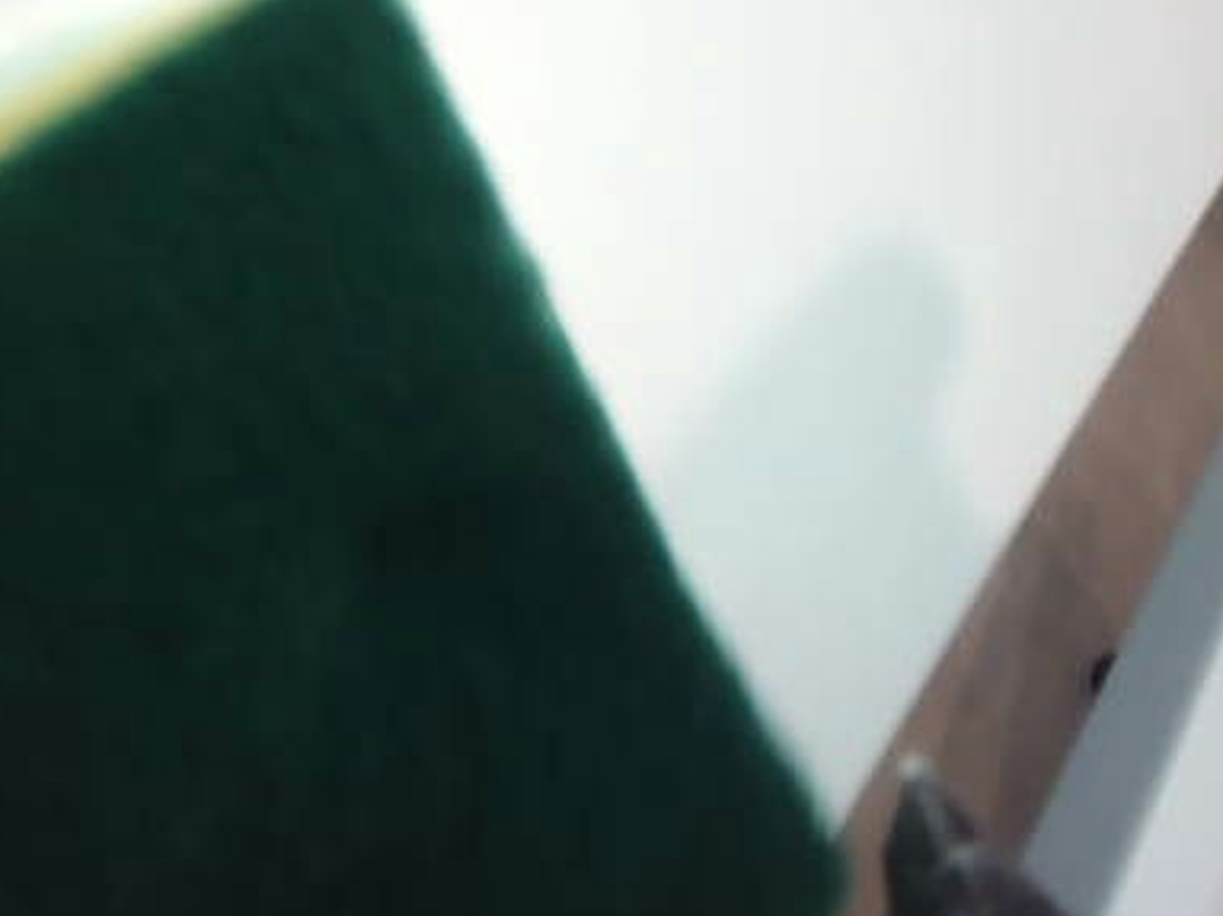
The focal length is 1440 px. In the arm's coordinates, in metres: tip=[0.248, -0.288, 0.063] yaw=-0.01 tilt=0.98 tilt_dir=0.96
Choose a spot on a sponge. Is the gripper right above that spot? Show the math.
Sponge: pixel (186, 534)
Spot straight below the gripper: (114, 786)
Gap right in the picture ≈ 0.005 m
Gap up in the picture ≈ 0.020 m
Picture right, in the arm's axes = (cos(yaw), sin(yaw)) = (cos(-0.01), sin(-0.01)) = (1.000, -0.010)
Picture up, in the arm's axes = (-sin(yaw), cos(yaw)) = (0.010, 1.000)
Move = gap right × picture right + gap up × picture up = 0.005 × (1.000, -0.010) + 0.020 × (0.010, 1.000) = (0.005, 0.020) m
Target = tip + move = (0.248, -0.288) + (0.005, 0.020) = (0.253, -0.268) m
Distance to move = √(0.005² + 0.020²) = 0.021 m
Lined up (within 0.02 m)? 0.021 ≥ 0.02, so no
